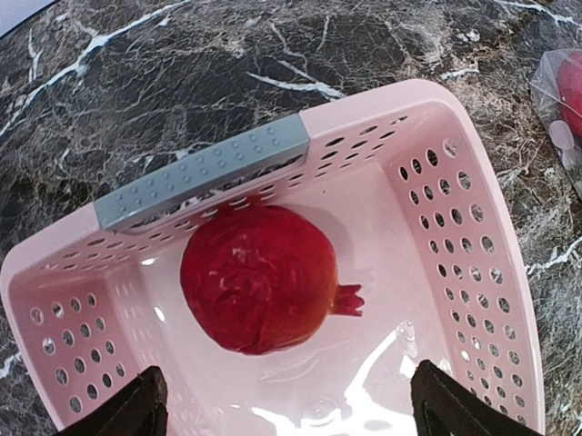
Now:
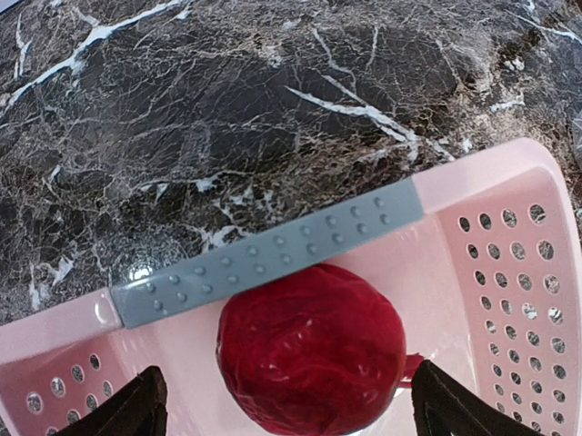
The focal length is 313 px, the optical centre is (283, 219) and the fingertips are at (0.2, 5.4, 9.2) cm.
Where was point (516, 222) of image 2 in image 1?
[437, 160]
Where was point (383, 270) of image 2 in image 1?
[335, 219]
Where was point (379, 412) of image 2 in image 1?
[309, 322]
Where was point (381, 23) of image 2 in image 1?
[332, 12]
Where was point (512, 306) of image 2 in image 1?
[453, 243]
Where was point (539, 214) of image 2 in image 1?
[452, 148]
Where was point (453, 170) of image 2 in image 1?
[338, 104]
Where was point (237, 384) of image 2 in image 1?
[190, 294]
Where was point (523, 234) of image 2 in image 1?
[445, 170]
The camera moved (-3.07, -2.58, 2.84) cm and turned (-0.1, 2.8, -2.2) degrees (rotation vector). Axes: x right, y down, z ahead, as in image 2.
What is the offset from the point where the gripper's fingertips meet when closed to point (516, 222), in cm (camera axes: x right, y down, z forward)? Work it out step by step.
In image 1: (437, 160)
Lens distortion: too large to triangulate
Depth by eye ≈ 10.4 cm
Right of the camera ≈ 9.6 cm
Down from the camera ≈ 0.2 cm
Offset = (right, down, depth) − fingertips = (9.6, 0.2, 10.4) − (0.2, 5.4, 9.2) = (9.4, -5.2, 1.2) cm
Would the fingertips close on that exact spot? no
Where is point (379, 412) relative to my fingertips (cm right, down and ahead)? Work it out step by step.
In image 1: (309, 322)
Lens distortion: too large to triangulate
Depth by eye ≈ 9.1 cm
Right of the camera ≈ 3.4 cm
Down from the camera ≈ 6.8 cm
Offset = (right, down, depth) − fingertips = (3.4, 6.8, 9.1) − (0.2, 5.4, 9.2) = (3.2, 1.4, -0.1) cm
Would the fingertips close on that exact spot? maybe
